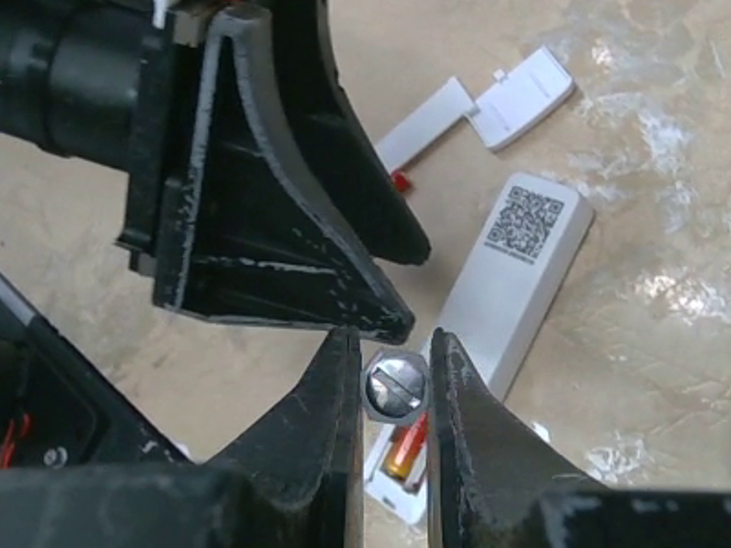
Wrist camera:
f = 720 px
Query: In this image, is point (x=50, y=406) over 0.2 m away from the camera?
(A) Yes
(B) No
Result: (A)
Query: What's the depth to point (x=298, y=181)?
(A) 0.10 m
(B) 0.05 m
(C) 0.45 m
(D) 0.22 m
Result: (D)
Query: Now find how far point (x=21, y=256) is from point (x=50, y=406).
(A) 0.15 m
(B) 0.22 m
Result: (A)
Query: Find the depth of point (x=21, y=256).
(A) 0.94 m
(B) 2.75 m
(C) 0.55 m
(D) 1.61 m
Result: (C)
Query: What's the range from the camera to point (x=609, y=388)?
(A) 0.18 m
(B) 0.12 m
(C) 0.27 m
Result: (C)
